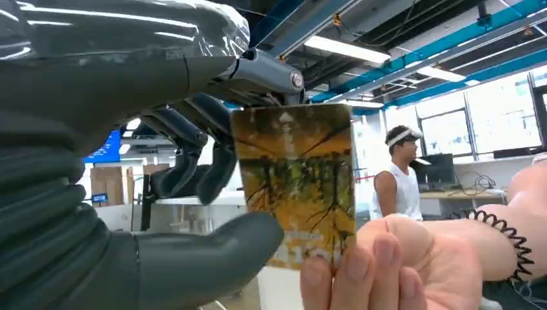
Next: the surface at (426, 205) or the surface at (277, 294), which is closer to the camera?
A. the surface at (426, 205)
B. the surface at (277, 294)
B
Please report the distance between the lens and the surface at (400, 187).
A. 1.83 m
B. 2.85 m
A
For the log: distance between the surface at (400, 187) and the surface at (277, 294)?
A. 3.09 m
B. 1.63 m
B
